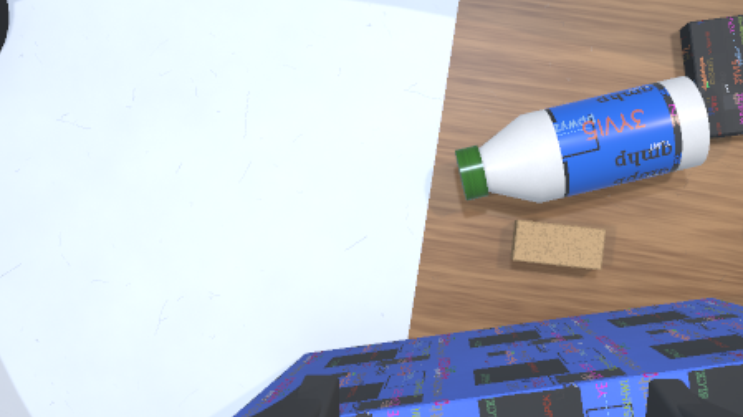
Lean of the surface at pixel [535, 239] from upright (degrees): 90°
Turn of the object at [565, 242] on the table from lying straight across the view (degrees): 6°
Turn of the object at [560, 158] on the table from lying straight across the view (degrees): 13°
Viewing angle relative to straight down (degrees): 7°
